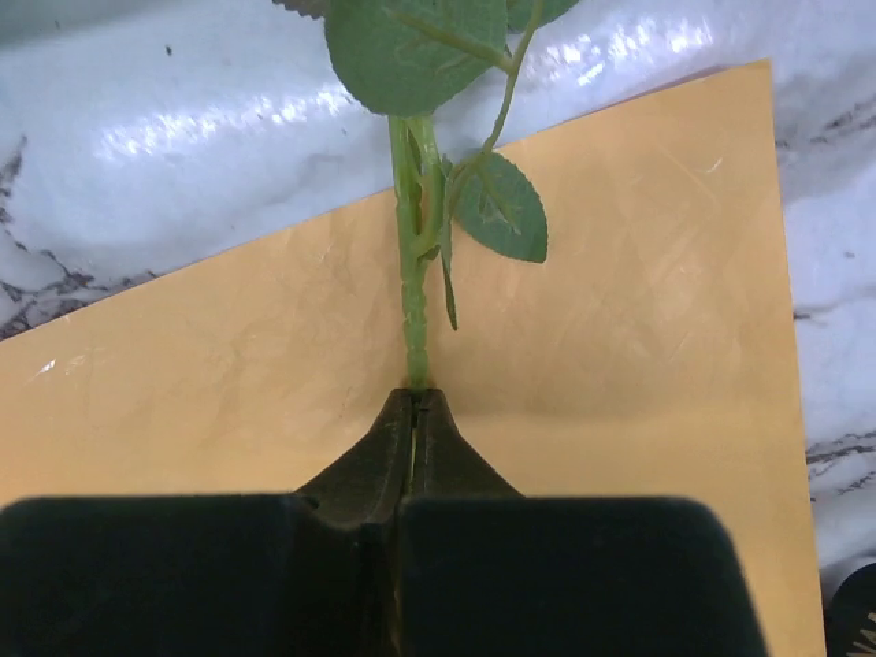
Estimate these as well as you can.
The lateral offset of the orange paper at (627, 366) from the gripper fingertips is 5.5 centimeters to the right.
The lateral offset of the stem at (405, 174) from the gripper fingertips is 0.2 centimeters to the left.
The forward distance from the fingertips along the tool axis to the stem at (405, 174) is 2.6 centimeters.
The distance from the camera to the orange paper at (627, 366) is 14.2 centimeters.
